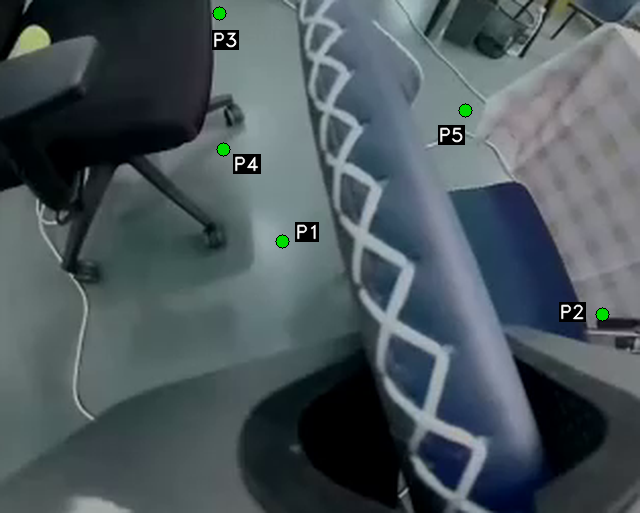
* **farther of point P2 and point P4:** point P4
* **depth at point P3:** 43.4 in
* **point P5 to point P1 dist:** 35.0 in
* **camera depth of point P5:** 42.0 in
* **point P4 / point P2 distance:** 43.0 in
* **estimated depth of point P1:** 35.3 in
